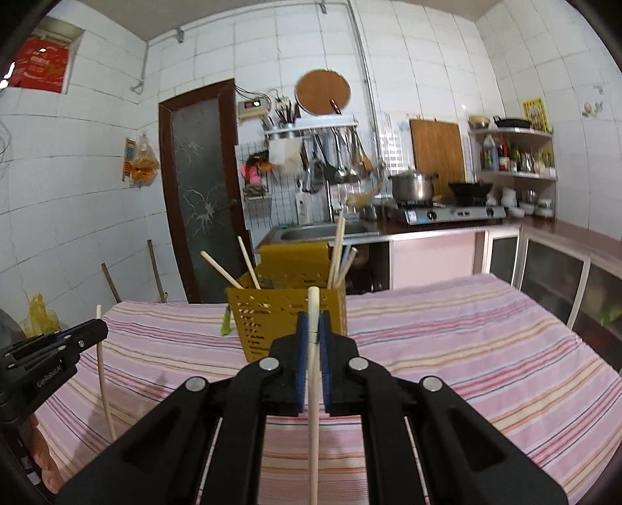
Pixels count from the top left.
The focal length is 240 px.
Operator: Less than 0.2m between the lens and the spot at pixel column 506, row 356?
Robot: no
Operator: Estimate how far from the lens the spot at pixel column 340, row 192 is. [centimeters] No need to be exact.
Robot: approximately 150cm
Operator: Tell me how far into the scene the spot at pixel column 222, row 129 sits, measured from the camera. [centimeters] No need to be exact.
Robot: approximately 142cm
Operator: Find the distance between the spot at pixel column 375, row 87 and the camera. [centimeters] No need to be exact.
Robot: approximately 134cm
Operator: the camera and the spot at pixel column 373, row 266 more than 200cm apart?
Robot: no
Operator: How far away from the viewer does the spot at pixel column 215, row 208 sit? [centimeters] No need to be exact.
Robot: approximately 160cm
